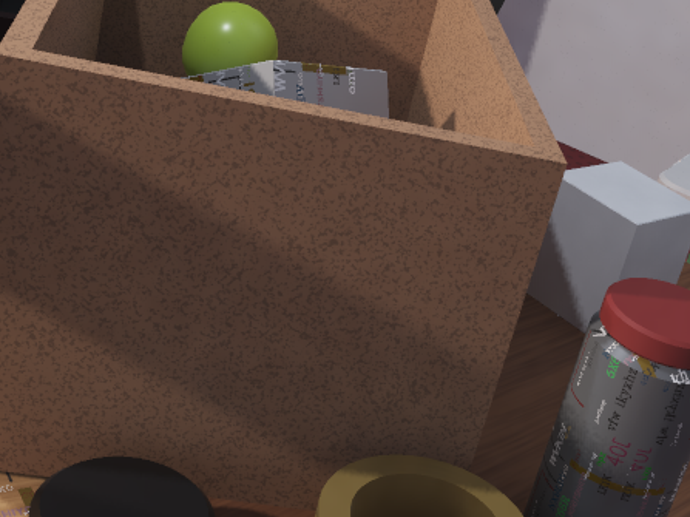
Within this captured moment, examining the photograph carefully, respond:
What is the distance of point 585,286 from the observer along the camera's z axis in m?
0.916

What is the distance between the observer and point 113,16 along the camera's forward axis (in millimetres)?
933

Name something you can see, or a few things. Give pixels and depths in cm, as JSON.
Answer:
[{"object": "jar", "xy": [627, 429], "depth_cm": 63.1}]

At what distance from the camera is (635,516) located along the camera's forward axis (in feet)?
2.144

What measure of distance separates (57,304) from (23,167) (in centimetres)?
7.2

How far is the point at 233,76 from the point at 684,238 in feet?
1.216

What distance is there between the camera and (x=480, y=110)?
736 mm

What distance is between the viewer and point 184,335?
634 millimetres

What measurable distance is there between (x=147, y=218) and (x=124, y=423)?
116mm

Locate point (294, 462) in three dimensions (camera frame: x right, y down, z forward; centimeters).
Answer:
(-2.6, 10.5, 67.3)

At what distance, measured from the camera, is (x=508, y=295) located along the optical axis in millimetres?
631

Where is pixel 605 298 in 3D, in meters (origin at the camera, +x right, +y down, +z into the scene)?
(0.130, 0.020, 0.639)

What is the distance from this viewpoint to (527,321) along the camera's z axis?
36.31 inches

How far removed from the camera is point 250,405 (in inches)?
25.78
